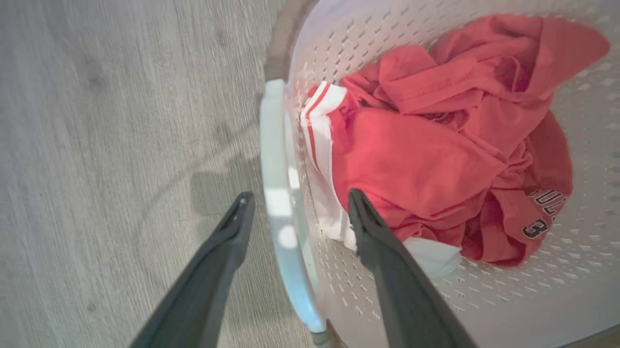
1. Distance of pixel column 447, row 198 from the lens, in centimeters? A rough figure will do. Reply in plain English.
Maybe 20 cm.
2. I'd like to know the distance between pixel column 403, row 84 and pixel column 194, row 130. Report lengths in centimeters. A rough figure will do. Reply in plain English.
About 21 cm apart.
3. Check the photo: how much farther is pixel column 177, row 54 than pixel column 403, row 84, in centimeters? A rough figure will do. Reply in plain English.
Pixel column 177, row 54 is farther by 5 cm.
4. From this vantage point, how far off is pixel column 190, row 175, in centimeters? A rough figure will do. Reply in plain English.
26 cm or so.
5. How far off is pixel column 190, row 175 from pixel column 170, row 155, in centimeters? A rough figure will do. Reply in plain English.
roughly 3 cm
6. Estimate the camera's range to pixel column 170, row 155. Report lengths in centimeters. A rough figure will do. Reply in plain English.
It's roughly 25 cm from the lens.
